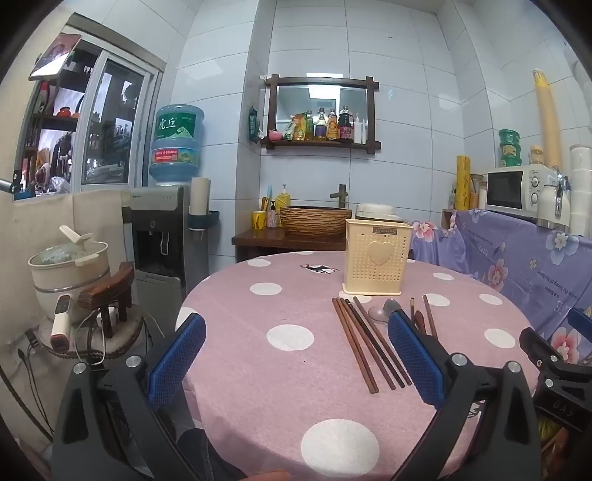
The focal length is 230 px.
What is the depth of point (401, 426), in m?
0.153
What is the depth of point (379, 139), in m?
1.322
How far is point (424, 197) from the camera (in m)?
1.362
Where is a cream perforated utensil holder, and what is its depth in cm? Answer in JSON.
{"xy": [377, 248], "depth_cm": 44.7}
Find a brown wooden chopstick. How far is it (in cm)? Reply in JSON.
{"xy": [354, 316], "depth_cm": 37.6}
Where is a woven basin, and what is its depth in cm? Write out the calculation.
Pixel: (311, 221)
Opposite edges: (314, 236), (316, 207)
Apparent size = sqrt((316 - 314)^2 + (236 - 207)^2) = 29 px
Real size: about 14.0 cm
Distance = focal length * real size / apparent size = 230 * 14.0 / 29 = 111.0 cm
